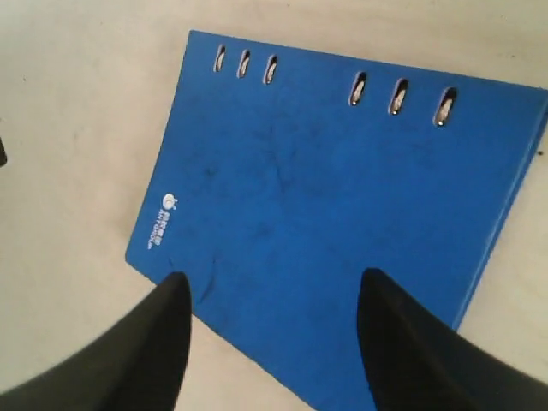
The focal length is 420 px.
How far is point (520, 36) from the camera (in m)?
0.170
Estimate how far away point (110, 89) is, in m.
0.339
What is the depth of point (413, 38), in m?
0.196
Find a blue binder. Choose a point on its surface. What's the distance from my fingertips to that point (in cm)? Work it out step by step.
Where the fingertips would meet: at (270, 300), depth: about 12.0 cm
Blue binder: at (311, 167), depth: about 20.2 cm
Ahead = object depth - fingertip depth = 20.2 - 12.0 = 8.2 cm
Right of the fingertips: about 1.9 cm
Down from the fingertips: about -4.2 cm
Distance = sqrt(ahead^2 + right^2 + down^2) = sqrt(8.2^2 + 1.9^2 + (-4.2)^2) = 9.4 cm
